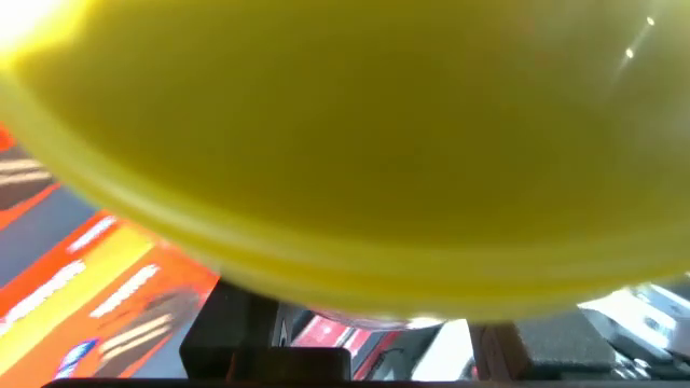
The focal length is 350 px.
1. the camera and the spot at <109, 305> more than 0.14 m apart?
yes
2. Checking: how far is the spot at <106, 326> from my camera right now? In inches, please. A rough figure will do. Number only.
8
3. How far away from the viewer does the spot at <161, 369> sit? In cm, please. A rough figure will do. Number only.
24
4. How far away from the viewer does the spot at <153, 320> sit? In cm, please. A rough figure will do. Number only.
23
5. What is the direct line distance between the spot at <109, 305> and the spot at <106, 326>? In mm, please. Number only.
17
